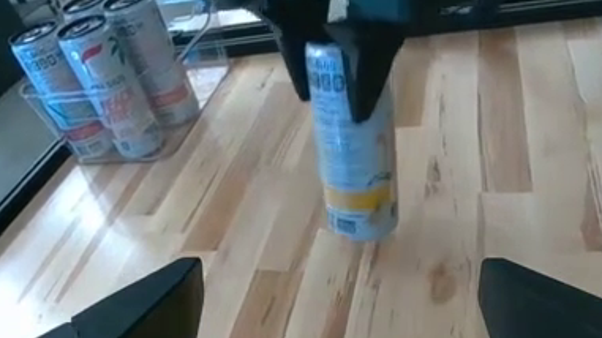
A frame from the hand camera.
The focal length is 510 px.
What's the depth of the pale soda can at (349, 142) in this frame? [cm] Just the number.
34.2
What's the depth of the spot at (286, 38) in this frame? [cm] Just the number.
34.8
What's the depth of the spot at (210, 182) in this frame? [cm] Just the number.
54.6
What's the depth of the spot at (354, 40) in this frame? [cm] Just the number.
28.0
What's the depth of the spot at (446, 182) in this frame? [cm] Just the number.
45.7
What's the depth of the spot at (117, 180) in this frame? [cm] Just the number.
59.4
